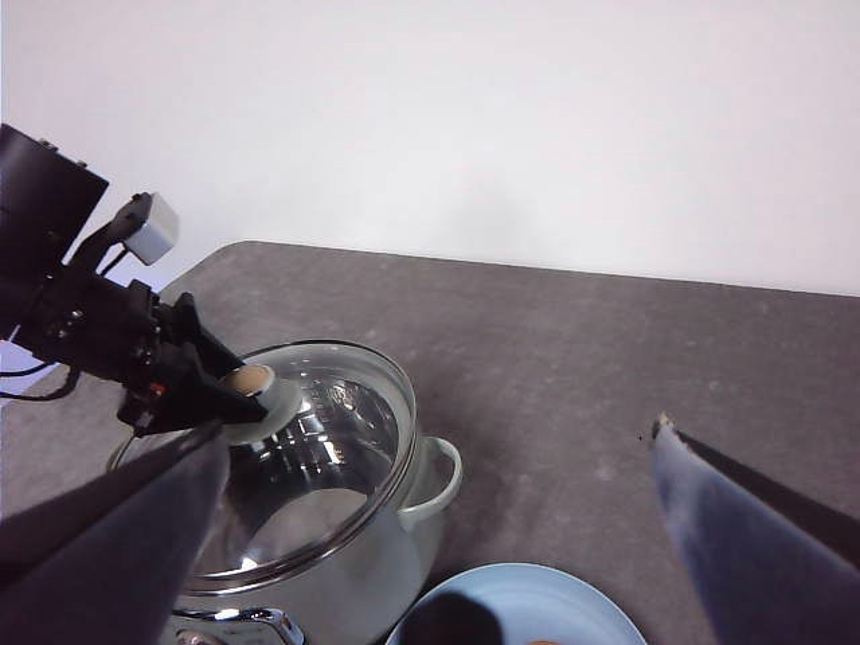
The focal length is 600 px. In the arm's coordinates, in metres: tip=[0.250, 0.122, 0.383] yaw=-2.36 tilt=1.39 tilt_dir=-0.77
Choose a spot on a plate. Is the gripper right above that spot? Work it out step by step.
Plate: at (538, 605)
Going straight down, the gripper lands: below the picture
Error right in the picture ≈ 0.038 m
Error up in the picture ≈ 0.183 m
Picture right, in the arm's axes = (cos(yaw), sin(yaw)) = (cos(-2.36), sin(-2.36)) = (-0.710, -0.704)
Picture up, in the arm's axes = (-sin(yaw), cos(yaw)) = (0.704, -0.710)
Move = error right · picture right + error up · picture up = 0.038 · (-0.710, -0.704) + 0.183 · (0.704, -0.710) = (0.102, -0.157) m
Goal = tip + move = (0.250, 0.122) + (0.102, -0.157) = (0.352, -0.035) m
Length of the move = √(0.102² + (-0.157)²) = 0.187 m
Lined up (within 0.02 m)? 0.187 ≥ 0.02, so no
